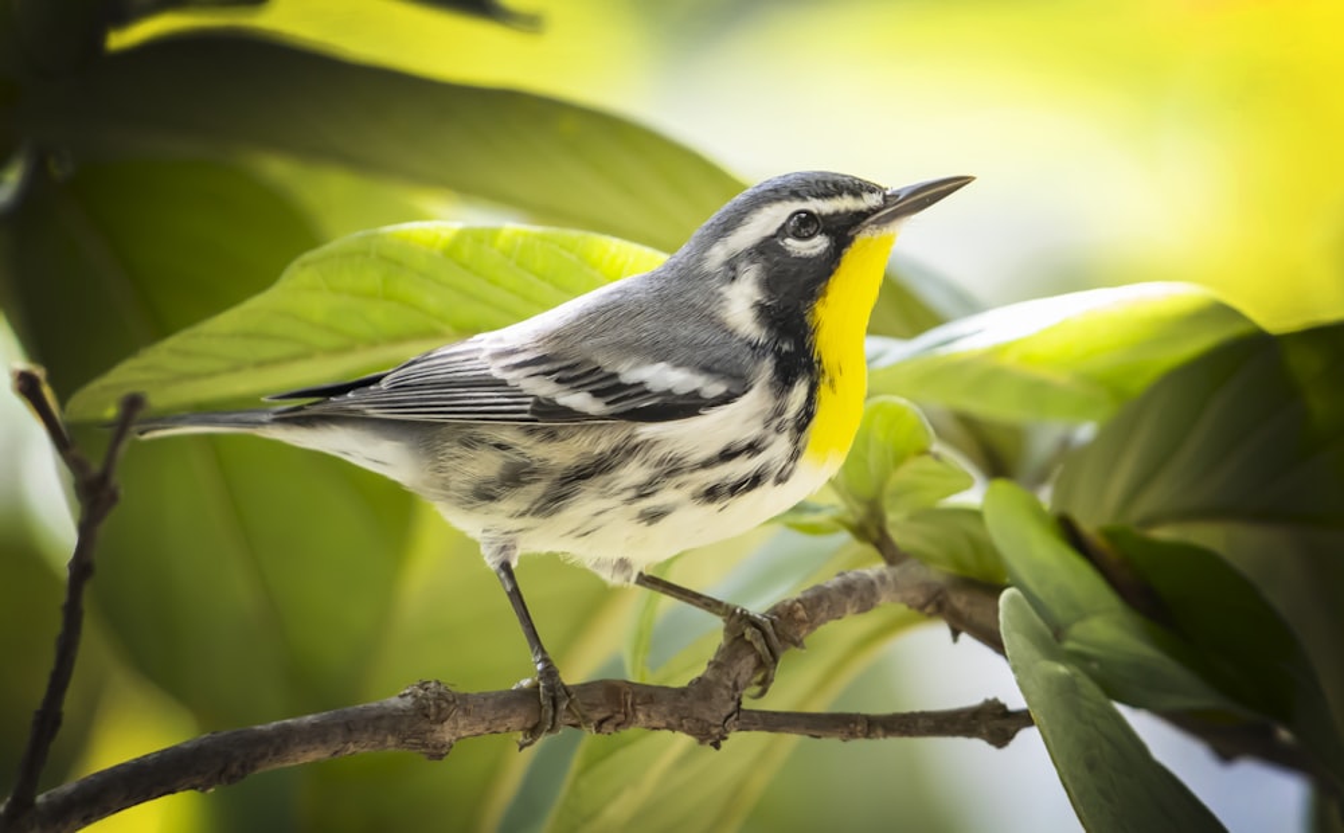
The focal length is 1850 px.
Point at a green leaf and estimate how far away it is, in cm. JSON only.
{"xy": [379, 129], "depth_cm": 32.1}
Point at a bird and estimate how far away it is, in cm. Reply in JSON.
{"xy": [633, 399], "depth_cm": 25.9}
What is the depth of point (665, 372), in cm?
26.1
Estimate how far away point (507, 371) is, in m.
0.27
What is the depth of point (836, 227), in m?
0.26
